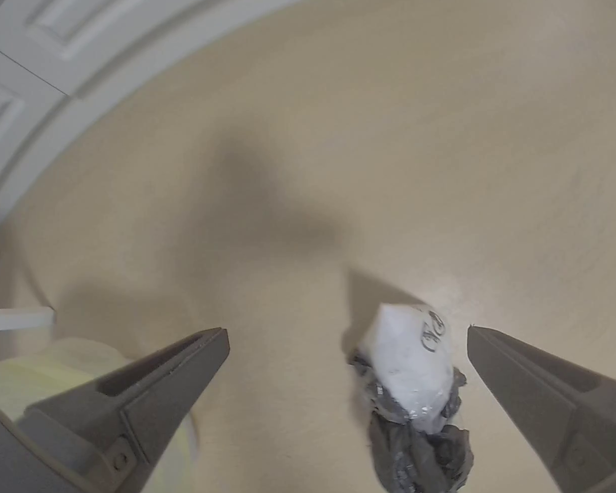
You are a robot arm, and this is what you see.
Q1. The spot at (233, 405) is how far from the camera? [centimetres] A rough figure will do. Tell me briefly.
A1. The range from the camera to the spot at (233, 405) is 29 cm.

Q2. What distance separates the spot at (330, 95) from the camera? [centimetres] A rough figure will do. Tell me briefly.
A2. The spot at (330, 95) is at a depth of 28 cm.

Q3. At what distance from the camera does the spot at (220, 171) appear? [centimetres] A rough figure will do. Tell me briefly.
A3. The depth of the spot at (220, 171) is 31 cm.

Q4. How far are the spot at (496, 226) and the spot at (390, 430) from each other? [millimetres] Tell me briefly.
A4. distance from the spot at (496, 226) to the spot at (390, 430) is roughly 225 mm

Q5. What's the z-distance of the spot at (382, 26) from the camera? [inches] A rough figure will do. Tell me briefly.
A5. The spot at (382, 26) has a depth from the camera of 11 in.

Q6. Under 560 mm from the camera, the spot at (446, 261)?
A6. yes

